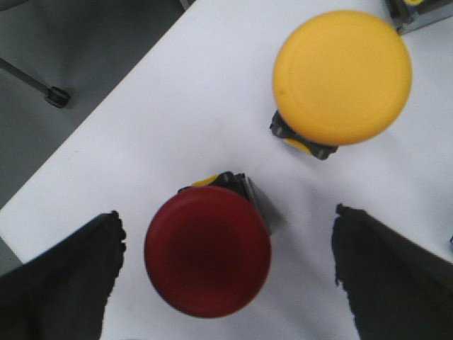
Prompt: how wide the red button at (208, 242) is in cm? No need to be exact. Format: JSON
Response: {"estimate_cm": 4}

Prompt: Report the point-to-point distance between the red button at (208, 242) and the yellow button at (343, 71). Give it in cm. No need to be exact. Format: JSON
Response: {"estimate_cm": 6}

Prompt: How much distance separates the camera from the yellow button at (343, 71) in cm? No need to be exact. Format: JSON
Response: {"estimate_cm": 10}

